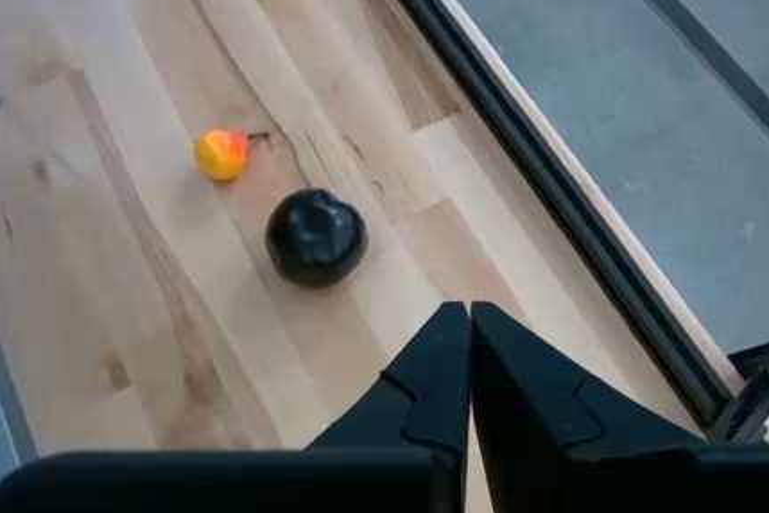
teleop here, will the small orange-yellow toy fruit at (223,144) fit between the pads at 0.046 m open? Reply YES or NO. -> YES
